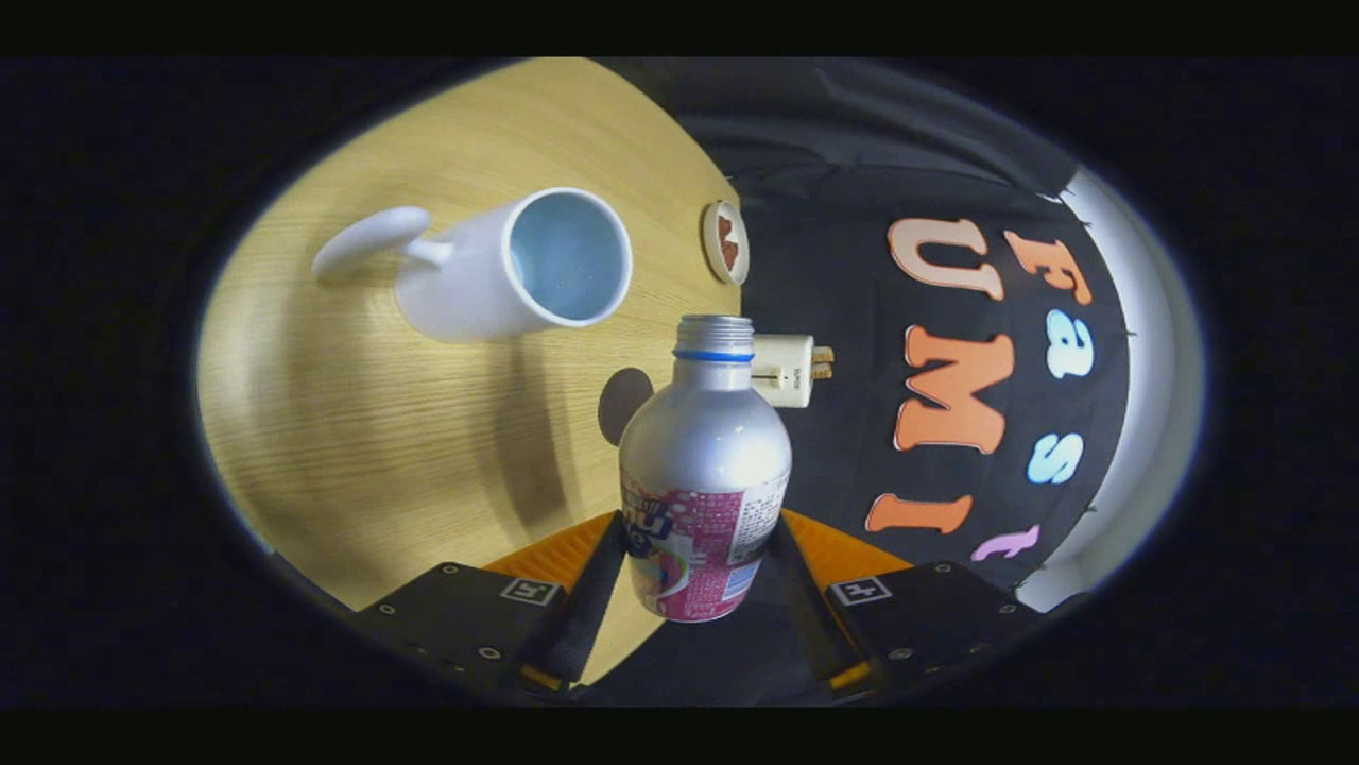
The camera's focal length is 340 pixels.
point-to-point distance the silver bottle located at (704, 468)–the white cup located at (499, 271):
10.6 cm
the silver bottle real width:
6.2 cm
